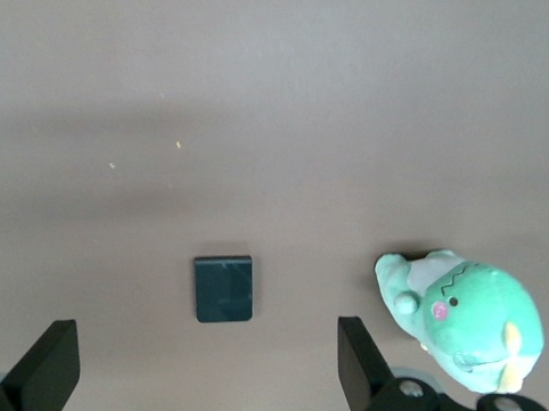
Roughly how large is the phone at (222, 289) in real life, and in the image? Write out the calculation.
Real size ≈ 7.2 cm
Opposite edges: (194, 290), (252, 288)
Apparent size = √((252 - 194)² + (290 - 288)²) = 58 px
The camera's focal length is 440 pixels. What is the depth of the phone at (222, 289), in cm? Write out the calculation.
Distance = focal length · real size / apparent size = 440 · 7.2 / 58 = 54.6 cm
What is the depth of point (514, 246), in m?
0.561
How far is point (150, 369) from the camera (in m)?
0.577
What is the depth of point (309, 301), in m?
0.567
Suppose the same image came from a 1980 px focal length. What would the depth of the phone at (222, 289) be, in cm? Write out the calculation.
Distance = focal length · real size / apparent size = 1980 · 7.2 / 58 = 245.8 cm
